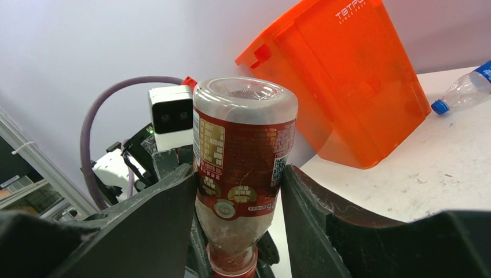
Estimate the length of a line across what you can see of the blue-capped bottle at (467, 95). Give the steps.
Physical size ≈ 6.2 cm
Edge pixels: (458, 79), (473, 105)
Size in pixels = √((473 − 458)² + (105 − 79)²) = 30 px
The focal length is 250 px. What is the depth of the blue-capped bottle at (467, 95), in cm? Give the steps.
Depth = focal length × physical size ÷ size in pixels = 250 × 6.2 ÷ 30 = 51.7 cm
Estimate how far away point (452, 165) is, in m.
0.429
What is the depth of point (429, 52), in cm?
71.6
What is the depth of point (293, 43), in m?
0.470
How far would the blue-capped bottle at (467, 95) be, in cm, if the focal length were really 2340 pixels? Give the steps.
Depth = focal length × physical size ÷ size in pixels = 2340 × 6.2 ÷ 30 = 483.6 cm
